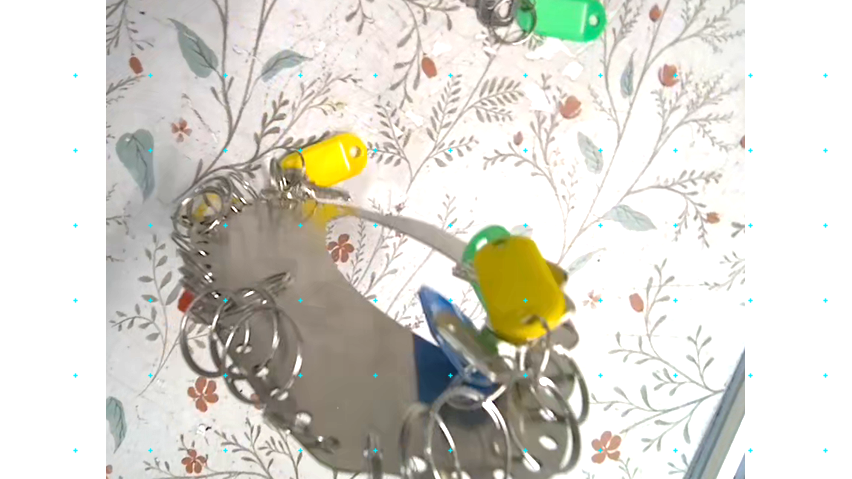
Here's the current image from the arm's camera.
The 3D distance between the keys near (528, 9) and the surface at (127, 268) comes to 10 inches.
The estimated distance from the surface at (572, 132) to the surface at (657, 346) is 5 inches.
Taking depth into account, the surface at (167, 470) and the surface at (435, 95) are 10 inches apart.
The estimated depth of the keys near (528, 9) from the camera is 11 inches.
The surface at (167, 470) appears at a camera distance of 10 inches.
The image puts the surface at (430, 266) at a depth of 11 inches.
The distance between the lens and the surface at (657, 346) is 12 inches.
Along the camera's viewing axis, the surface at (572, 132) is 11 inches out.
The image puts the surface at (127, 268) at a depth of 10 inches.
